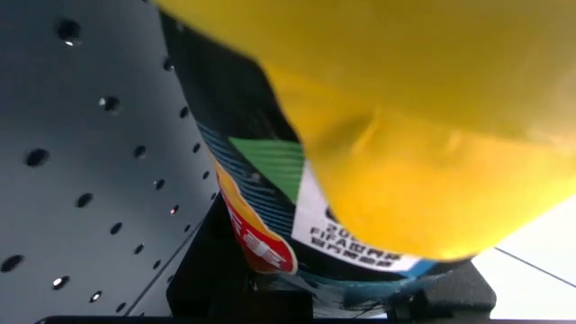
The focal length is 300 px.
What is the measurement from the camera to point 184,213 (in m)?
0.159

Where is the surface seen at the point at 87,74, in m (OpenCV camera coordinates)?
(-0.055, -0.025, 0.079)

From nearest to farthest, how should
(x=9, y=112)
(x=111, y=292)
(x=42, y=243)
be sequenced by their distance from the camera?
(x=9, y=112) → (x=42, y=243) → (x=111, y=292)

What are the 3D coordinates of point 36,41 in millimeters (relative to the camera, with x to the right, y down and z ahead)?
(-57, -28, 66)

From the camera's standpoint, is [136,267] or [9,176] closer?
[9,176]

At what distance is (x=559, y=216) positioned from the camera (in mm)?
272

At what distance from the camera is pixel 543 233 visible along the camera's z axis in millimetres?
259

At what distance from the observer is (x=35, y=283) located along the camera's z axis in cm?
9.1

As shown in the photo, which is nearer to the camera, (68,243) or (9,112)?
(9,112)

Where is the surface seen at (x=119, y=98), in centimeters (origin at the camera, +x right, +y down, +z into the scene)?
(-5.3, -2.1, 9.2)

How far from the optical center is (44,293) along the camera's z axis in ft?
0.315

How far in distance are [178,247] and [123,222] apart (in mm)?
57

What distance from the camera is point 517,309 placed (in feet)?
0.737

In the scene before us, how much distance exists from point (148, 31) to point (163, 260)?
11.7 centimetres

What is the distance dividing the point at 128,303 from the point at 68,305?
4.0 centimetres

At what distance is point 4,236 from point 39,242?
1.1 cm

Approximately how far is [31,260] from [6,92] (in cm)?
5.2

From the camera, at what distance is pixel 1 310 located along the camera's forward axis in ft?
0.278

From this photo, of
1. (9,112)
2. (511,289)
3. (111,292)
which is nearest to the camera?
(9,112)

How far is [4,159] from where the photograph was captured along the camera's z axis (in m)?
0.070

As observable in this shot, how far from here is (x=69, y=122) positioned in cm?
8.1

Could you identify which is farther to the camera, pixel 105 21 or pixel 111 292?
pixel 111 292

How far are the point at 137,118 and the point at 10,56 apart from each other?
0.132 ft
